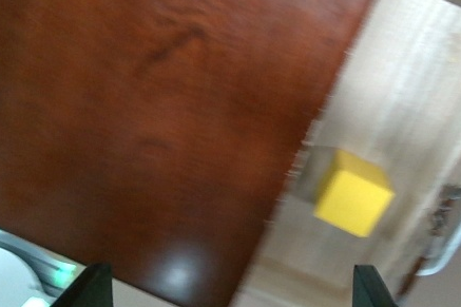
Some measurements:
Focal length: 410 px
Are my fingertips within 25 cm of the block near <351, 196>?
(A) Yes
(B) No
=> (A) Yes
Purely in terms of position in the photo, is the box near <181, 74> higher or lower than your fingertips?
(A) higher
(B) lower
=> (A) higher
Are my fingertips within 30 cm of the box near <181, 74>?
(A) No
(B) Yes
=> (B) Yes
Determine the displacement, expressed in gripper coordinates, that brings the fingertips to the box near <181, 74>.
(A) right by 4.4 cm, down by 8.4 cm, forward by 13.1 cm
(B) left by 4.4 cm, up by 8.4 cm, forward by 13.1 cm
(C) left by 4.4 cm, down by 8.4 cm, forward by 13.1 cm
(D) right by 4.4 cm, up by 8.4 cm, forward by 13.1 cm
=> (B) left by 4.4 cm, up by 8.4 cm, forward by 13.1 cm
